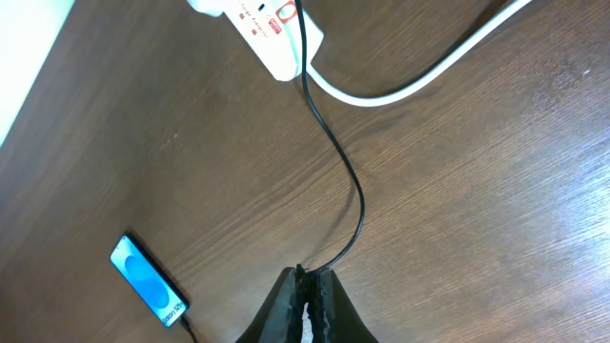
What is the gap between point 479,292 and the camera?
31.9cm

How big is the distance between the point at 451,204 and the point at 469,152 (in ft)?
0.18

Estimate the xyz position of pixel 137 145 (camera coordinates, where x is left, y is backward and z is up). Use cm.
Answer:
(24.5, -45.8, 3.8)

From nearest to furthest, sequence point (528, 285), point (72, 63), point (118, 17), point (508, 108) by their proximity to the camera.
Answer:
1. point (508, 108)
2. point (528, 285)
3. point (118, 17)
4. point (72, 63)

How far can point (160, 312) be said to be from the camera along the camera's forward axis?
501 mm

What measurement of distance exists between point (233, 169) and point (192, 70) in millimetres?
137

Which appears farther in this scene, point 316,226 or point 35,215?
point 35,215

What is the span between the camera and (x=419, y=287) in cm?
34.2

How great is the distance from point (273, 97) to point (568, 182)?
0.30 meters

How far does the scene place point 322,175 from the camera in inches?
14.09

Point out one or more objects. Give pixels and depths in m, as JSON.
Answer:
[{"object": "charger", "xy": [276, 36], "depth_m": 0.319}]

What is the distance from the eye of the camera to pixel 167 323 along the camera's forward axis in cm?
50.0

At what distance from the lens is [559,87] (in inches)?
10.32

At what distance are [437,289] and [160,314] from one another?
1.408 feet

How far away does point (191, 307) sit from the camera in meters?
0.48

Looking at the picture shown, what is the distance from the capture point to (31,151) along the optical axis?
56.2 centimetres

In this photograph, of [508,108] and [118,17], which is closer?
[508,108]

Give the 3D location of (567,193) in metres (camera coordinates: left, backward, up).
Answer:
(-0.239, -0.275, -0.021)
